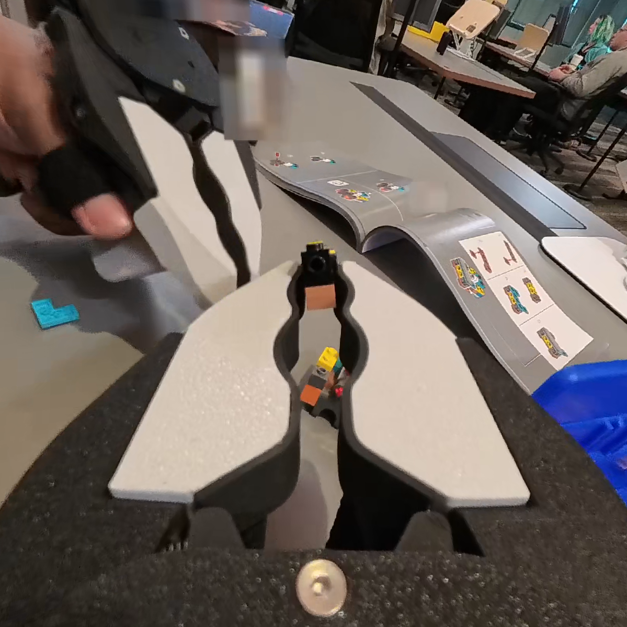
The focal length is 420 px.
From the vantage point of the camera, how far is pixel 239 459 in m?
0.070

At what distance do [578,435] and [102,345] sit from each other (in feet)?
0.669

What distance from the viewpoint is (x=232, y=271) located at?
168 mm

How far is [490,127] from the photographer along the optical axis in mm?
3717

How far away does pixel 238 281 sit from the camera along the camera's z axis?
0.593 ft

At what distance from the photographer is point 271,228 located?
1.050 feet

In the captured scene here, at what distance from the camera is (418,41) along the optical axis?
2530 mm

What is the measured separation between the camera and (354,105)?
0.620 metres

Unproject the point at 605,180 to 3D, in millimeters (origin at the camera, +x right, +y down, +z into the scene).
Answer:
(2955, -1364, 4135)

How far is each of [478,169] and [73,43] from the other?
0.533 m

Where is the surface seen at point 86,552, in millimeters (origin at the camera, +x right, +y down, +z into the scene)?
(-30, 32, 59)

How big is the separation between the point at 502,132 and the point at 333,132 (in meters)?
4.015

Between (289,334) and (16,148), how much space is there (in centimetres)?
15.9

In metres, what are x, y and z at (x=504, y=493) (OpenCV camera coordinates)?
(0.030, 0.028, 0.066)

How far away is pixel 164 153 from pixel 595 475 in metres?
0.164

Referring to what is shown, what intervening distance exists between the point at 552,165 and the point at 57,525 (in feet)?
15.244

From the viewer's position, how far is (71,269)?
0.769 feet

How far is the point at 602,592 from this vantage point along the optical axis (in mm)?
55
